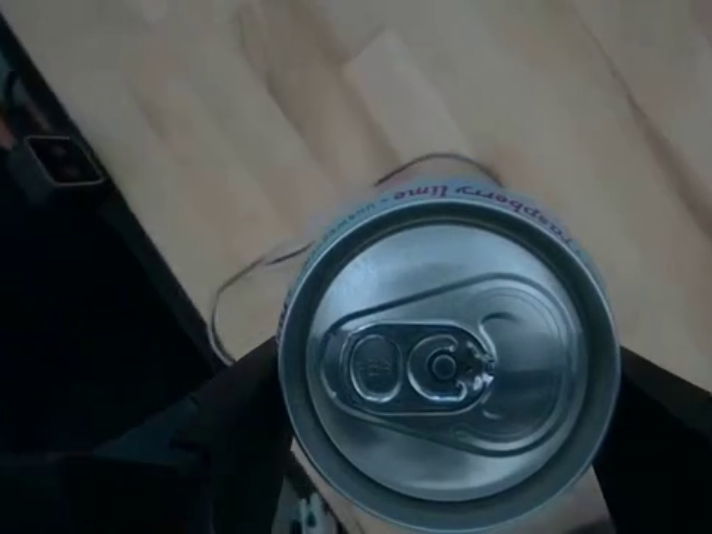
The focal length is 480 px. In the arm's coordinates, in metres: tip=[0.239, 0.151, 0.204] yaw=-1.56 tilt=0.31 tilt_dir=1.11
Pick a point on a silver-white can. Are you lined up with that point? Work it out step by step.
Silver-white can: at (445, 364)
Going straight down, the gripper lands at: (427, 350)
Offset right in the picture ≈ 0.008 m
Offset up in the picture ≈ 0.010 m (measured in the arm's xy plane; from this camera angle, the point appears below the landing spot)
Picture right, in the arm's axes = (cos(yaw), sin(yaw)) = (cos(-1.56), sin(-1.56)) = (0.011, -1.000)
Picture up, in the arm's axes = (-sin(yaw), cos(yaw)) = (1.000, 0.011)
Move = offset right * picture right + offset up * picture up = 0.008 * (0.011, -1.000) + 0.010 * (1.000, 0.011) = (0.010, -0.008) m
New position = tip + move = (0.239, 0.151) + (0.010, -0.008) = (0.249, 0.143) m
Length of the move = sqrt(0.010^2 + (-0.008)^2) = 0.013 m
Lined up (within 0.02 m)? 0.013 < 0.02, so yes
